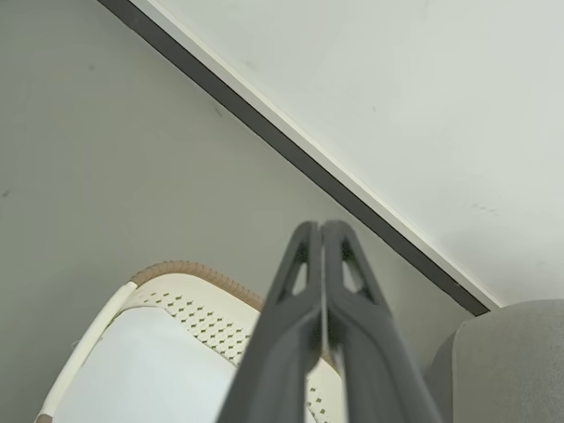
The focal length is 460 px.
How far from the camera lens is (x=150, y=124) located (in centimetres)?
70.2

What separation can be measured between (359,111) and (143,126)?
34.9 cm

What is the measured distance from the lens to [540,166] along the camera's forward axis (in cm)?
74.2

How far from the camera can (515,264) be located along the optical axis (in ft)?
2.951

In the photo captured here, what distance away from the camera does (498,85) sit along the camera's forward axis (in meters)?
0.671

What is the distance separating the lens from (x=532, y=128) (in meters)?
0.701

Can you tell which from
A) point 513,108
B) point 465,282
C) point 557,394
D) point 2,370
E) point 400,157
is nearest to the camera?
point 2,370

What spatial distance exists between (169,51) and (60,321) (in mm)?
480

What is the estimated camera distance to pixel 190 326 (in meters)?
0.507

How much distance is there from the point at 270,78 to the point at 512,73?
1.256 ft

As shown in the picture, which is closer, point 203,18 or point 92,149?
point 92,149

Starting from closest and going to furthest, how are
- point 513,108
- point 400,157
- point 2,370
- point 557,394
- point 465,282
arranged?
point 2,370 → point 557,394 → point 513,108 → point 400,157 → point 465,282

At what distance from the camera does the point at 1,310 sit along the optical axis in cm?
46.6

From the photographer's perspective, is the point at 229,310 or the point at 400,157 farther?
the point at 400,157

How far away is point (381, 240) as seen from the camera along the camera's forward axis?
93.2 centimetres

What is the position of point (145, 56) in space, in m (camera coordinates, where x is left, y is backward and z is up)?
(0.226, -0.762, 0.259)

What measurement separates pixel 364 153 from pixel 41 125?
51.1 cm

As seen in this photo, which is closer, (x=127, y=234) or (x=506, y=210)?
(x=127, y=234)

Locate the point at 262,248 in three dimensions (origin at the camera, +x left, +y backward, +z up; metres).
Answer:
(0.029, -0.728, -0.059)

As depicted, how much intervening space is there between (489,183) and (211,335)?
56.1cm

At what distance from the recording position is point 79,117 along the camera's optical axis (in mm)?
628

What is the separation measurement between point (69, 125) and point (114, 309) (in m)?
0.352

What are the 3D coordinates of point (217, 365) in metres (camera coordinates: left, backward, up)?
(0.071, -0.522, -0.174)
